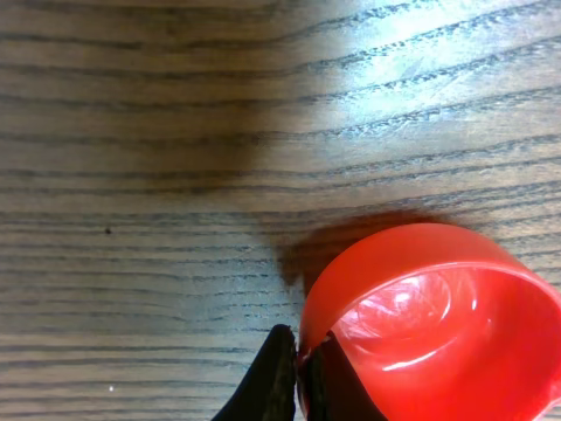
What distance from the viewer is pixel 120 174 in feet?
0.323

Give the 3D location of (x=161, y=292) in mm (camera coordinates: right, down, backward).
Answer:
(-34, 24, -113)

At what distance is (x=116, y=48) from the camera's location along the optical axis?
87mm

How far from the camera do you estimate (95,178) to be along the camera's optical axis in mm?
99

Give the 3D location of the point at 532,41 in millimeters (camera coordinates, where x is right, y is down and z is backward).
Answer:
(58, -39, -82)

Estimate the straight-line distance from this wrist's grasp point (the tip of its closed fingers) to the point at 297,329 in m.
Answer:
0.022

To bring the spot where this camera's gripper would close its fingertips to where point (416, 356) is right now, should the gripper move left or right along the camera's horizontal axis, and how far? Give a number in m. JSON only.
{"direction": "right", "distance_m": 0.035}

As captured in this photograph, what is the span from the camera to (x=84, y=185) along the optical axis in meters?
0.100

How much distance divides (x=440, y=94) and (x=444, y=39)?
0.012m

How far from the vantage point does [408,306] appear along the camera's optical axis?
0.106 m

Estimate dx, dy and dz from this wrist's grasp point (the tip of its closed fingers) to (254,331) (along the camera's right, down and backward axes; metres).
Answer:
(-0.014, 0.003, -0.023)

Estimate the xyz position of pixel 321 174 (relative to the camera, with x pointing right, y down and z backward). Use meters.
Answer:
(0.011, -0.009, -0.097)

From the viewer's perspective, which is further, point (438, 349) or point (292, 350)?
point (438, 349)

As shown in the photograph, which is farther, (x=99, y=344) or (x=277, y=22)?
(x=99, y=344)

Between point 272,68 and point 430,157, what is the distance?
0.146ft

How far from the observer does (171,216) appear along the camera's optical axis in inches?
4.05

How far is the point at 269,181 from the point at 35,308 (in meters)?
0.080

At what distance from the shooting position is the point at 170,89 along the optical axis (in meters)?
0.090

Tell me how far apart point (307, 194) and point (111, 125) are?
1.98 inches

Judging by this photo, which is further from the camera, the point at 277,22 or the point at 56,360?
the point at 56,360

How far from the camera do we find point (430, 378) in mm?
111

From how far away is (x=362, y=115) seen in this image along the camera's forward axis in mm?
90

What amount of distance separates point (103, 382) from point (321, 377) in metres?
0.093

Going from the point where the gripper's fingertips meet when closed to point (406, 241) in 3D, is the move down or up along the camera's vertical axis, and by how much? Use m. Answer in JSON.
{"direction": "up", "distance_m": 0.026}
